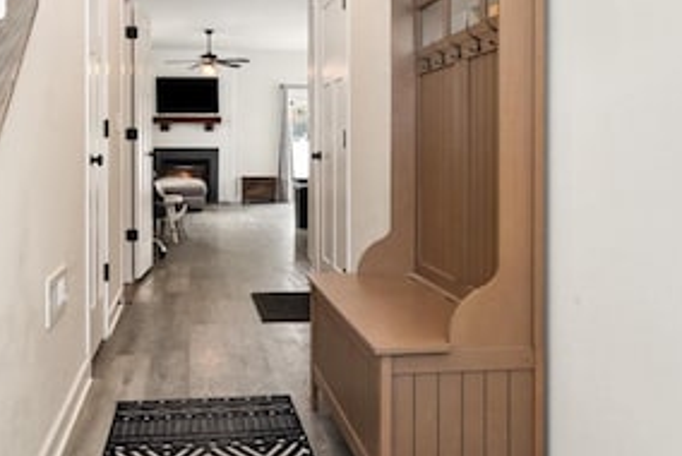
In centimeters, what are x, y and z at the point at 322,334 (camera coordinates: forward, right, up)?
(250, -8, -37)

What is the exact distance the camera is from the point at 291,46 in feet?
38.3

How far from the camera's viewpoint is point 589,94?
1.66 m

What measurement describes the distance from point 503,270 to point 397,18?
1.19 m

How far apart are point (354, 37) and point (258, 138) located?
8.44 metres

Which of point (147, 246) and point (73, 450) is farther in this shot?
point (147, 246)

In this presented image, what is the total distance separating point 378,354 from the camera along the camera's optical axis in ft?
5.78

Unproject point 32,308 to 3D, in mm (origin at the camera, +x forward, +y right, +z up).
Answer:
(1896, -883, -228)

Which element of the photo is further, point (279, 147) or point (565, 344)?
point (279, 147)

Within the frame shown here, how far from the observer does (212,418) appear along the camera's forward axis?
8.60 feet

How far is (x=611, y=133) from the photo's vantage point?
1.59 meters

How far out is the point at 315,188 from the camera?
16.8 ft

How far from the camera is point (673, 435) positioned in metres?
1.46

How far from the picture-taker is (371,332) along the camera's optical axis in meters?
1.87

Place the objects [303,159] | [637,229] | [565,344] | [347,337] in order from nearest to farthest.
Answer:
[637,229] → [565,344] → [347,337] → [303,159]

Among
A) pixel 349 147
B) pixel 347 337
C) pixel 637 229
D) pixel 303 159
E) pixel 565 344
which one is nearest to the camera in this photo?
pixel 637 229

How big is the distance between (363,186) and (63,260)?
1.79 m

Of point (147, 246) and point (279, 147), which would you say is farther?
point (279, 147)

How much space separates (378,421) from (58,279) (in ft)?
3.88

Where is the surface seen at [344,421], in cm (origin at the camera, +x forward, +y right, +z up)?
(219, 0, -59)

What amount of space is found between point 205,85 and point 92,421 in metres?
9.74

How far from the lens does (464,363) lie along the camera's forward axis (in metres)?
1.82

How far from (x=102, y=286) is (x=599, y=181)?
253 centimetres
